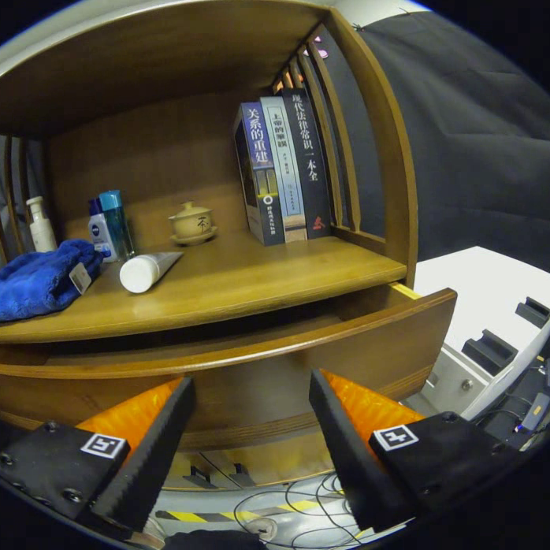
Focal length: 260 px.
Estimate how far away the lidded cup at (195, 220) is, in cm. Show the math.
Real span: about 7.6 cm
Opposite edges: (171, 224), (212, 218)
Span in the image = sqrt((212 - 171)^2 + (224 - 218)^2) = 41 px
Depth = focal length * real span / span in the image = 260 * 7.6 / 41 = 48.2 cm
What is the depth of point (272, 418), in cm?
15.6
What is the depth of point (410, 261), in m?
0.21
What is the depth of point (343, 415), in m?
0.09
